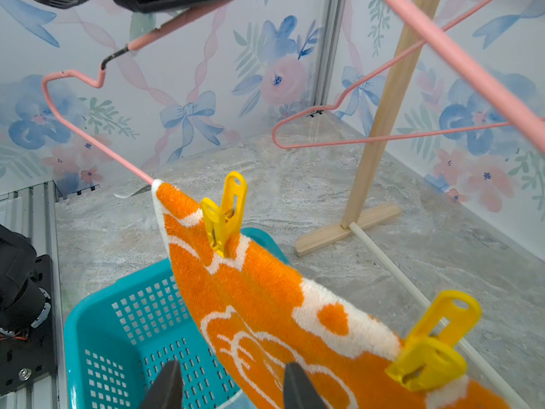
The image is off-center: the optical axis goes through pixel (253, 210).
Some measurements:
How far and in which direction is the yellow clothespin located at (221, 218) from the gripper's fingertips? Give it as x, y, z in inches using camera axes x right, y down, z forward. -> (-0.4, -1.8, 2.5)
